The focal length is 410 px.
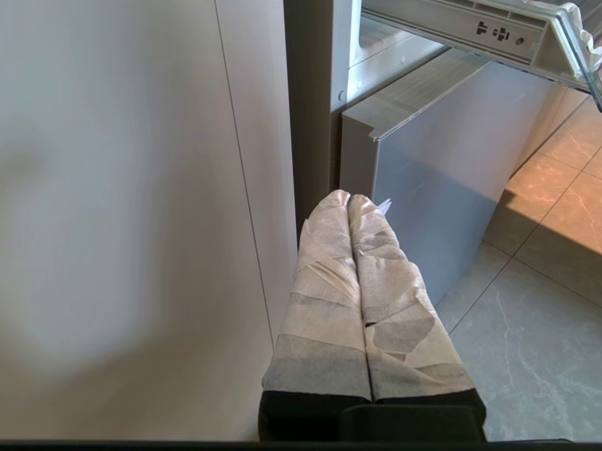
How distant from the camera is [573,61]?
31.8cm

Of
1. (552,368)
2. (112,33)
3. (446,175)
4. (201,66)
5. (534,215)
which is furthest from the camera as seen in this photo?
(534,215)

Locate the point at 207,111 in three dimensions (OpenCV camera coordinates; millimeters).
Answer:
(-76, -91, 332)

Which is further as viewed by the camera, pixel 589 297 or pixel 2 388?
pixel 589 297

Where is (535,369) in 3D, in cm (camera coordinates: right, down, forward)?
(60.9, 37.6, 104.8)

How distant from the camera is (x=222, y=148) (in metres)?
0.363

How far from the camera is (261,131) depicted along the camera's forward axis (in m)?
0.390

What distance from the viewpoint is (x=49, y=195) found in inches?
10.71

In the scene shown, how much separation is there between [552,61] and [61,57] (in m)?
0.353

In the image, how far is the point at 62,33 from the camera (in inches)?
9.05

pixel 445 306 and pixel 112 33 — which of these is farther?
pixel 445 306

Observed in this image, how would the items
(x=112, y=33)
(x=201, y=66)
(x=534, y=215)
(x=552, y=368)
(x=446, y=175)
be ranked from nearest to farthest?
1. (x=112, y=33)
2. (x=201, y=66)
3. (x=446, y=175)
4. (x=552, y=368)
5. (x=534, y=215)

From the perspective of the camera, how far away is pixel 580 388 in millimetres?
1015

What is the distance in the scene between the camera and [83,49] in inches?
9.51

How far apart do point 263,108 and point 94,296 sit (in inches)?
8.60

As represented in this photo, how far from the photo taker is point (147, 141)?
30.5 centimetres

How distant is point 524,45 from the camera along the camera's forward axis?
1.100 ft

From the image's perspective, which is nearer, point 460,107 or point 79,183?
point 79,183

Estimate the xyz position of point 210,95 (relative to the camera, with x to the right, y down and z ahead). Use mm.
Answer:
(-72, -102, 324)

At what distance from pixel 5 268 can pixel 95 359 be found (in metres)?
0.144

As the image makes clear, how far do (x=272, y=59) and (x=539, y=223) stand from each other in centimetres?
132.9

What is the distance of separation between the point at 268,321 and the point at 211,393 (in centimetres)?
13.0

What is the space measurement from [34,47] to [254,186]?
0.749 feet
